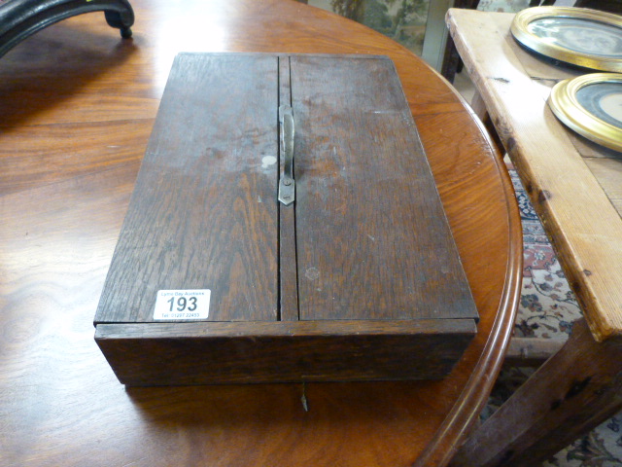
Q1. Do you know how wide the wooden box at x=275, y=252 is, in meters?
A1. My estimate is 0.330 m.

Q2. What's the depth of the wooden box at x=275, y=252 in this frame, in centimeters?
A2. Around 70.4 cm.

